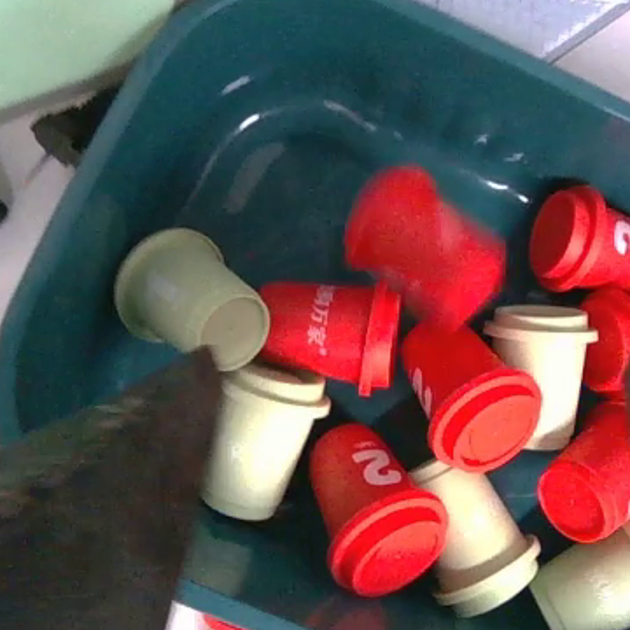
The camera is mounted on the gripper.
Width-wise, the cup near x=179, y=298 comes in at 4.7 cm.
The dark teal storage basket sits 22.9 cm from the camera.
